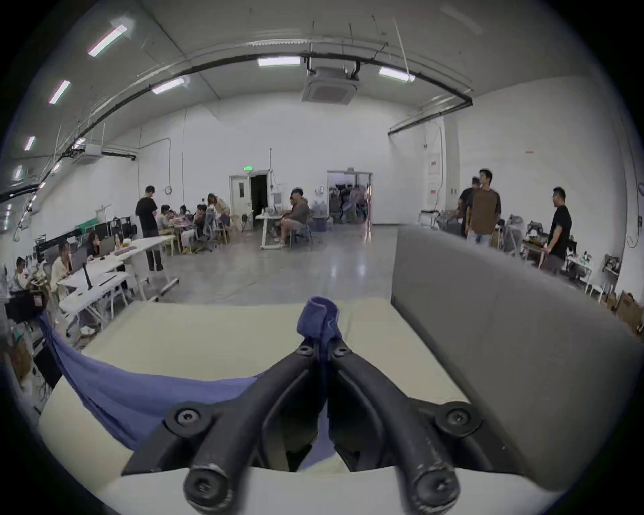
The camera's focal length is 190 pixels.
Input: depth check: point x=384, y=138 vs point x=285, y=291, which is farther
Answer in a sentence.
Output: Between point x=384, y=138 and point x=285, y=291, the object deeper in the scene is point x=384, y=138.
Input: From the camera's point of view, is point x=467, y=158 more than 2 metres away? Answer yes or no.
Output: Yes
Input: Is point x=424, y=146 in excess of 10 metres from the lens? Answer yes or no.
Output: No
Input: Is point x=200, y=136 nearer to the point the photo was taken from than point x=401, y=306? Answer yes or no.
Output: No
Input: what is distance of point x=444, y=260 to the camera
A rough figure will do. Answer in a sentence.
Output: In camera coordinates, point x=444, y=260 has a depth of 0.7 metres.
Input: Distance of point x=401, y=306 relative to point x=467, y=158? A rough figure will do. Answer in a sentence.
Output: The distance from point x=467, y=158 to point x=401, y=306 is 7.5 metres.
